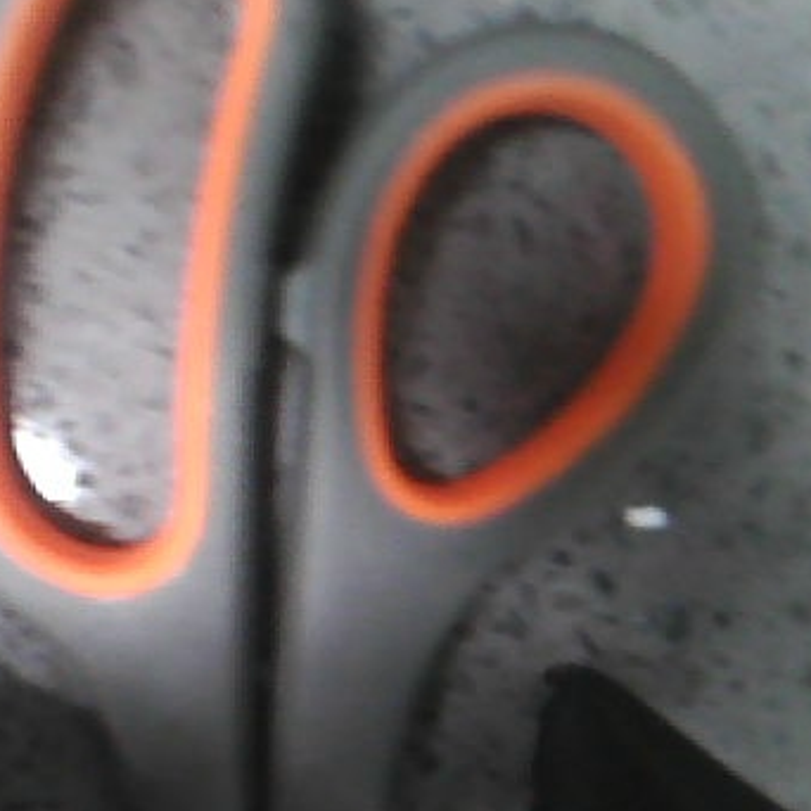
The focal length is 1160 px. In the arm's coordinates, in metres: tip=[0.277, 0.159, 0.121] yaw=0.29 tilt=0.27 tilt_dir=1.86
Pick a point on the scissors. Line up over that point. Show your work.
Scissors: at (297, 456)
Going straight down, the gripper lands at: (264, 767)
Offset right in the image ≈ 0.004 m
Offset up in the image ≈ 0.032 m
Image right, in the arm's axes = (cos(yaw), sin(yaw)) = (cos(0.29), sin(0.29)) = (0.958, 0.286)
Image up, in the arm's axes = (-sin(yaw), cos(yaw)) = (-0.286, 0.958)
Move = offset right · image right + offset up · image up = 0.004 · (0.958, 0.286) + 0.032 · (-0.286, 0.958) = (-0.005, 0.032) m
Goal = tip + move = (0.277, 0.159) + (-0.005, 0.032) = (0.272, 0.191) m
Distance to move = √((-0.005)² + 0.032²) = 0.032 m
Lined up before the move (within 0.02 m)? 0.032 ≥ 0.02, so no
